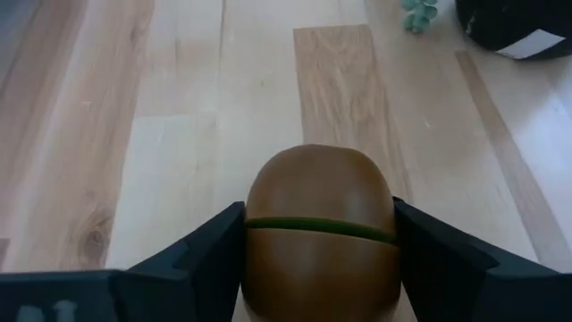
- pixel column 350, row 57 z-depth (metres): 0.164
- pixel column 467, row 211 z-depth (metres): 0.126
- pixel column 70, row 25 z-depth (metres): 0.181
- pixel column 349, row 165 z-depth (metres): 0.089
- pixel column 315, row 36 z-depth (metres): 0.171
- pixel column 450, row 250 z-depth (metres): 0.068
